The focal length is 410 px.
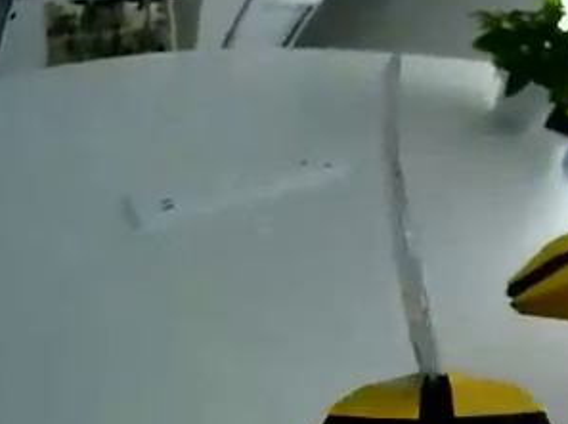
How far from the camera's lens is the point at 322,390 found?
275 millimetres

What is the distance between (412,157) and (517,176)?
7.87 inches

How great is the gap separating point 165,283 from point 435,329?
0.787ft

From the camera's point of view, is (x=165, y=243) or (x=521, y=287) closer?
(x=521, y=287)

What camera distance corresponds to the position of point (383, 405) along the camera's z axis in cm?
8.6

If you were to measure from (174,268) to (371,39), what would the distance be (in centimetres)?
263.4

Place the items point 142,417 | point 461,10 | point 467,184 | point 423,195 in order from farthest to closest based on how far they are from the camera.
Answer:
point 461,10 > point 467,184 > point 423,195 > point 142,417

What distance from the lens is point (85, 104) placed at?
0.615 m

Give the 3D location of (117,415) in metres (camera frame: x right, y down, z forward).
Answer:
(-0.127, 0.135, 0.241)

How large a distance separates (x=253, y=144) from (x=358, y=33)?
2443 millimetres

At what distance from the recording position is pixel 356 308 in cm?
34.3

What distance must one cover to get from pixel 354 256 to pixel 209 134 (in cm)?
29.8

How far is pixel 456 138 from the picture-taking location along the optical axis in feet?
2.305

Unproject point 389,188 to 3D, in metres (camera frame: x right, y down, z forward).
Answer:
(0.137, -0.031, 0.517)

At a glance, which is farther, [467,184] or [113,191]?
[467,184]

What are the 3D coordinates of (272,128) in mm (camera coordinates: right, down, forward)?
(-21, -126, 619)

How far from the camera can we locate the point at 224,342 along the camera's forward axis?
0.303 meters

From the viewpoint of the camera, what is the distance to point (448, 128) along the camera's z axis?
742 mm

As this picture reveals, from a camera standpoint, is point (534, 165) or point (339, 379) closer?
point (339, 379)

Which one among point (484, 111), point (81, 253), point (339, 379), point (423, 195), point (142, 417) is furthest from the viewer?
point (484, 111)

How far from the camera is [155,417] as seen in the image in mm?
245

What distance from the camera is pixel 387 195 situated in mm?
502

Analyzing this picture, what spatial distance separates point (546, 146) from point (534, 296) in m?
0.810
